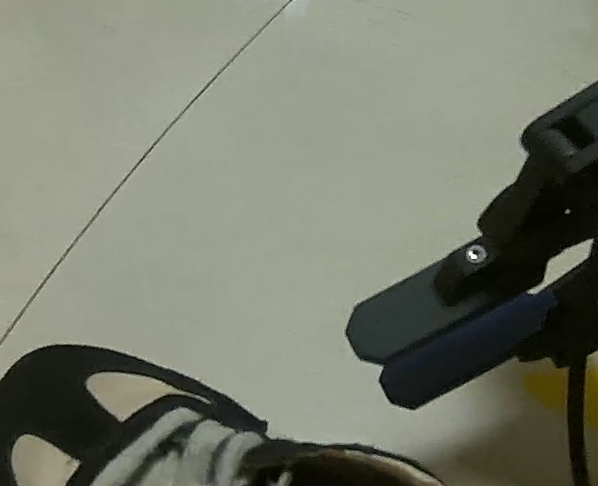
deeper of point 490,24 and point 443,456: Point 490,24
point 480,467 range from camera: 25.3 centimeters
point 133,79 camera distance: 42.6 centimeters
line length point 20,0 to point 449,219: 44.3 centimeters
